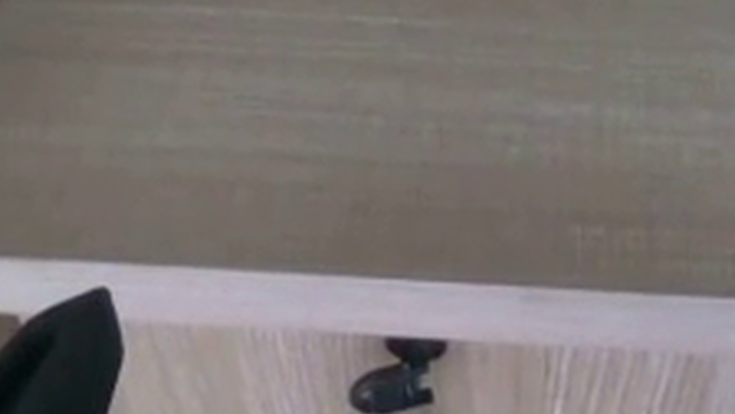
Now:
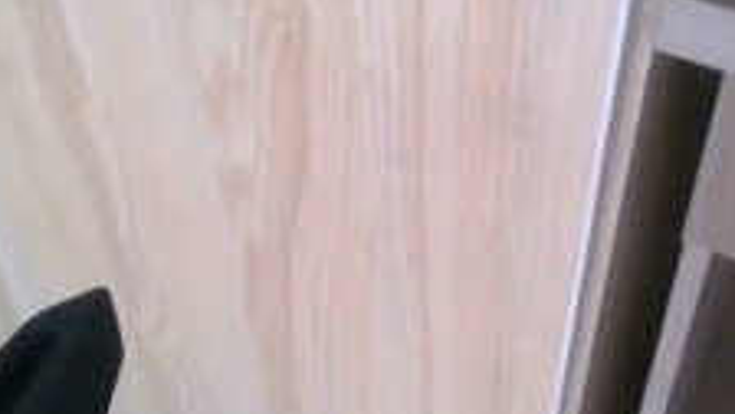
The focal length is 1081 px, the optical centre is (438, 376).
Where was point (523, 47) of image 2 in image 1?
out of view
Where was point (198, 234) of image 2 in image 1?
out of view
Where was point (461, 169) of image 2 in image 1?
out of view
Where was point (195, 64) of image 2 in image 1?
out of view
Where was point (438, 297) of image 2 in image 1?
out of view
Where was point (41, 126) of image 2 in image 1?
out of view
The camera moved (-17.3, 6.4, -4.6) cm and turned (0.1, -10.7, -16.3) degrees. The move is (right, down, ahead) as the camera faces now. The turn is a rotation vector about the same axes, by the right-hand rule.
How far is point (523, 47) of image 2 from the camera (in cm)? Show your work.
Match in image 1: out of view, so can't triangulate
Estimated depth ≈ 42.1 cm
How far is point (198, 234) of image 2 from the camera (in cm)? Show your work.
Match in image 1: out of view, so can't triangulate
Estimated depth ≈ 60.7 cm
